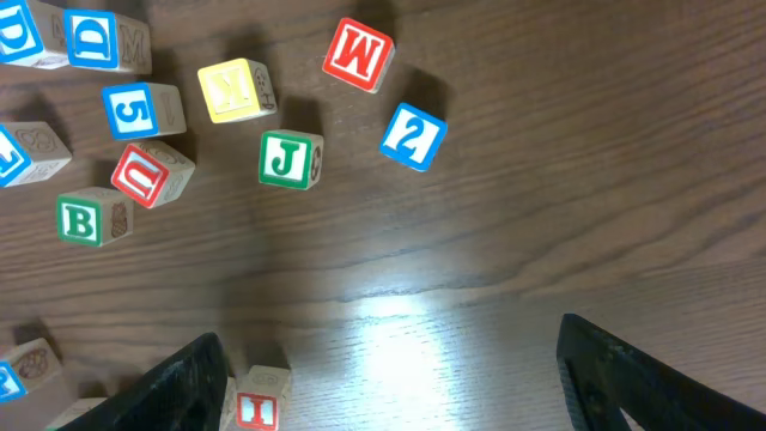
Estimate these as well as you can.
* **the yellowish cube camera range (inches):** 8
